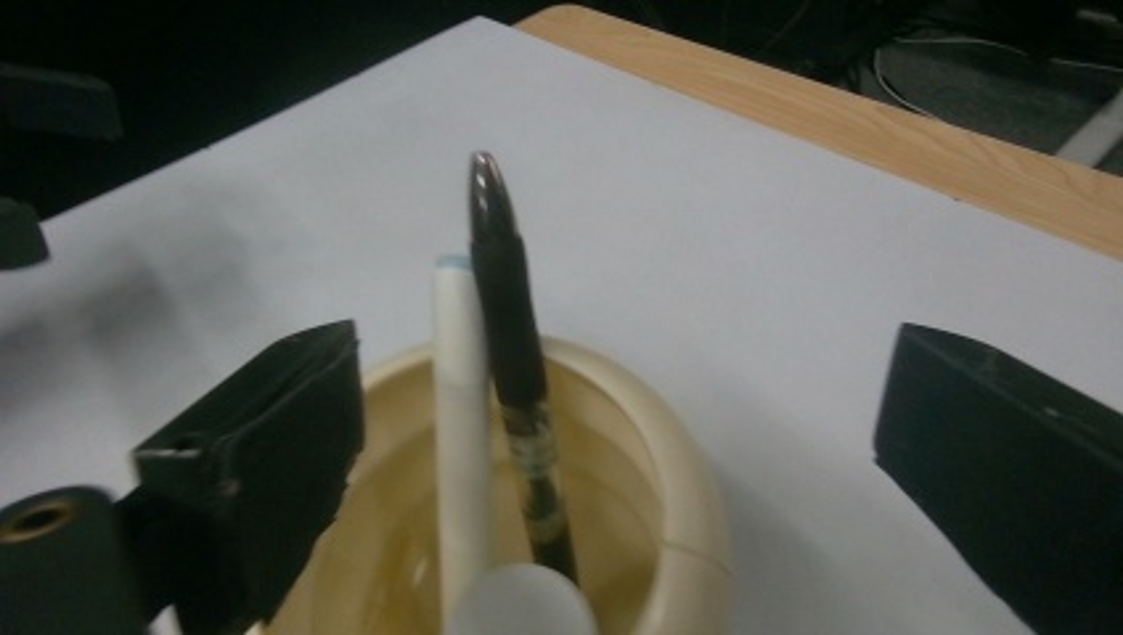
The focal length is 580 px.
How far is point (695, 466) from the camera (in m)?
0.116
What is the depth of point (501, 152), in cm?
36.2
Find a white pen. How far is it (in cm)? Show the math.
Position in the image: (459, 424)
Opposite edges: (438, 443), (491, 441)
Size in pixels = sqrt((491 - 438)**2 + (443 - 441)**2) = 53 px
Real size ~ 1.2 cm
Distance from the camera = focal length * real size / size in pixels = 580 * 1.2 / 53 = 13.1 cm
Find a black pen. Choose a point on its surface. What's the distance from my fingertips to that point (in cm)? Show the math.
Where the fingertips would meet: at (606, 350), depth ~ 11.2 cm
Black pen: at (512, 345), depth ~ 11.8 cm
Forward = object depth - fingertip depth = 11.8 - 11.2 = 0.6 cm
Right of the fingertips ~ -1.9 cm
Down from the fingertips ~ -0.1 cm
Distance = sqrt(forward**2 + right**2 + down**2) = sqrt(0.6**2 + (-1.9)**2 + (-0.1)**2) = 2.0 cm
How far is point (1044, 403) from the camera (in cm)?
6.4
